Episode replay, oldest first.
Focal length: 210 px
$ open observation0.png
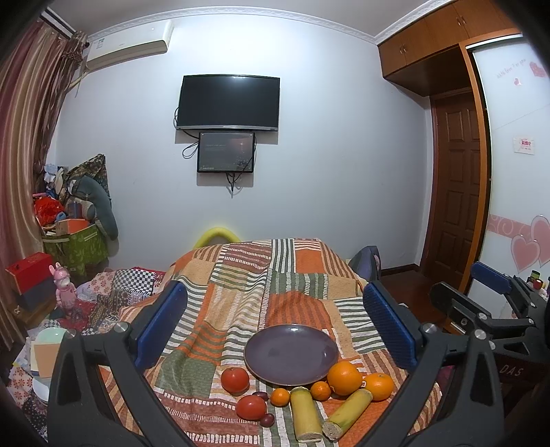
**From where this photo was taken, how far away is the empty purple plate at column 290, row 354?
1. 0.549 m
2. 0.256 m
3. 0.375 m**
3. 0.375 m

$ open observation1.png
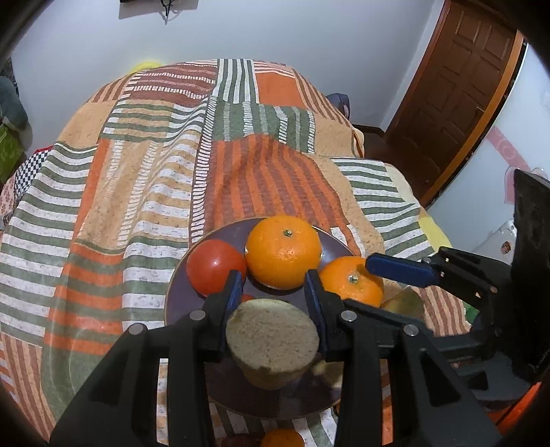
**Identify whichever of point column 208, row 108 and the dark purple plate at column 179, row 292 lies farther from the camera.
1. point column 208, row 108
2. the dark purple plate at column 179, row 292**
1. point column 208, row 108

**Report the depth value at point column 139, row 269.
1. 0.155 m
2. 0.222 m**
1. 0.155 m

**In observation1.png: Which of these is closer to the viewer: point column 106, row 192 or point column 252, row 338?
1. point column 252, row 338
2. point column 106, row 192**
1. point column 252, row 338

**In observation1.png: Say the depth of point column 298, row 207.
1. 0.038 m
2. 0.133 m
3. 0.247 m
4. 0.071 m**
3. 0.247 m

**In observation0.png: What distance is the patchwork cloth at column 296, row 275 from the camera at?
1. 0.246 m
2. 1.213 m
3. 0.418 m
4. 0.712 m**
4. 0.712 m

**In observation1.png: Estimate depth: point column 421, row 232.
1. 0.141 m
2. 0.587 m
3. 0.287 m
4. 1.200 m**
3. 0.287 m

